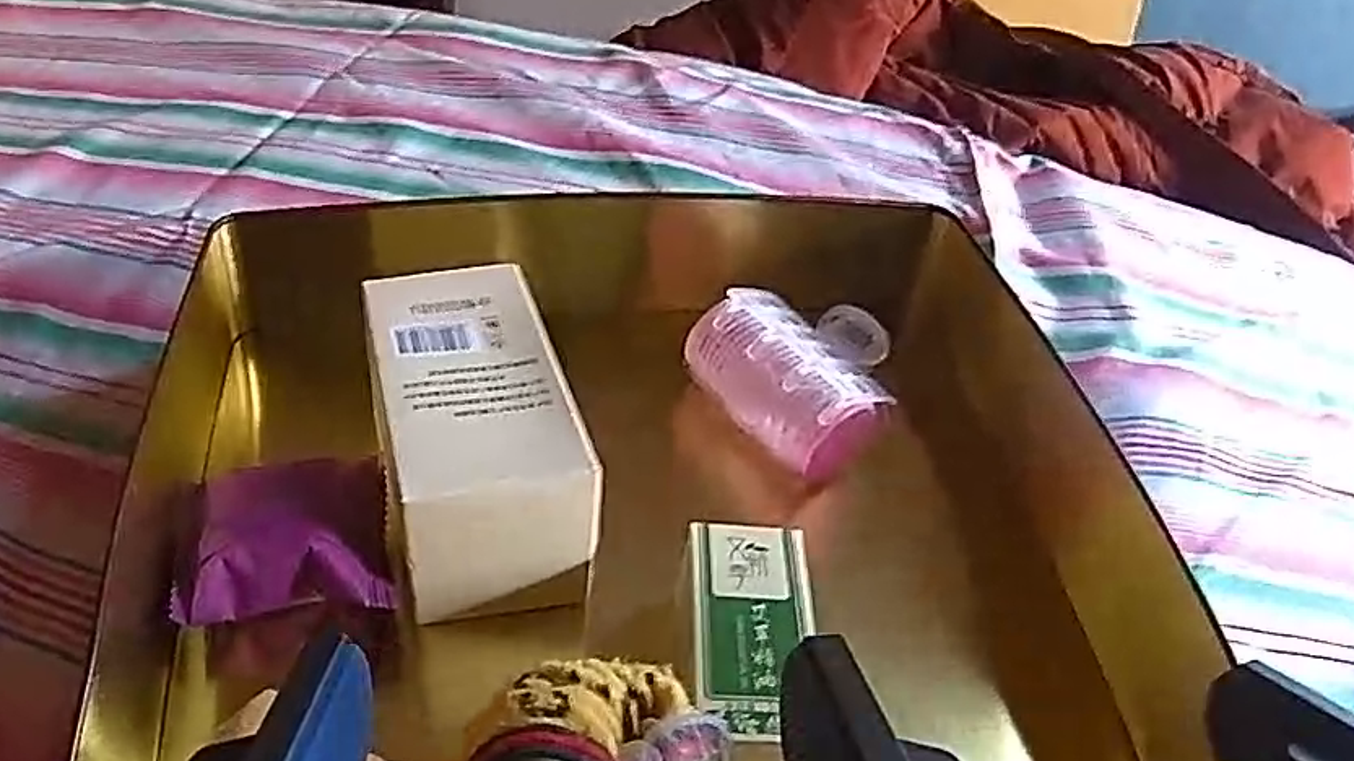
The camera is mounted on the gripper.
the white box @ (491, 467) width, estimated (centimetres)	5.3
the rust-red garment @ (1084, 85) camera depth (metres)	0.616
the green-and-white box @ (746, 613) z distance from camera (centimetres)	24.1
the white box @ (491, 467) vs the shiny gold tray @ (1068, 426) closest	white box
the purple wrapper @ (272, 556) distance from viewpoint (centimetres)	25.5
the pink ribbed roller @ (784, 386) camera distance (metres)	0.312
